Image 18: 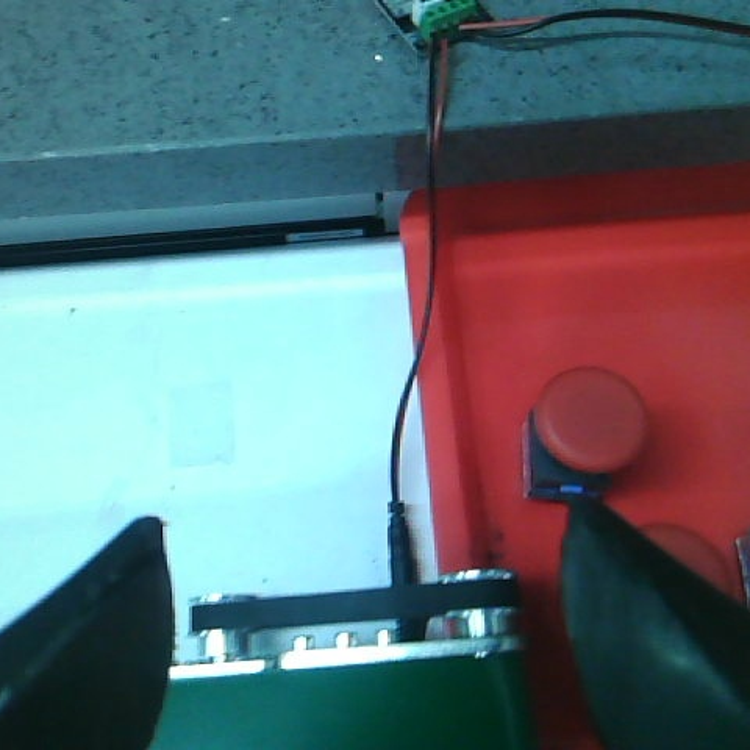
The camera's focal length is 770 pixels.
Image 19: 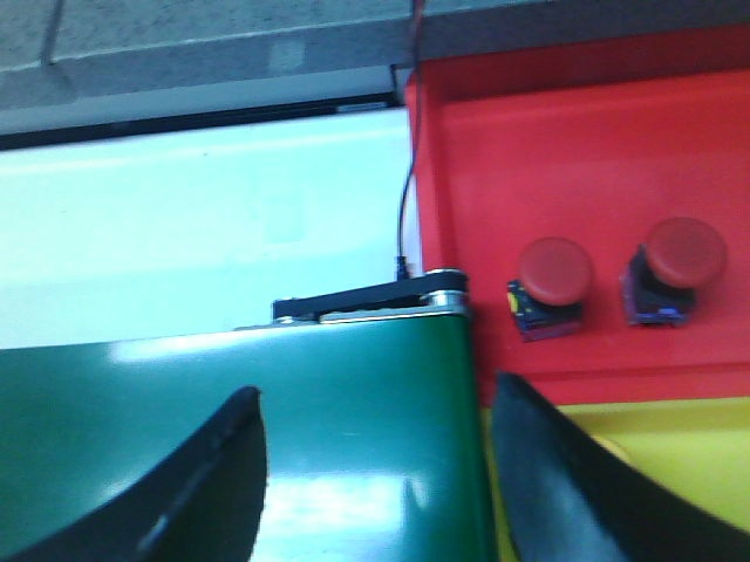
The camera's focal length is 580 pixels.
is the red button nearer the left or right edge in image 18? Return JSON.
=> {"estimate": "right"}
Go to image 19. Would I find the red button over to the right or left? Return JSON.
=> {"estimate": "right"}
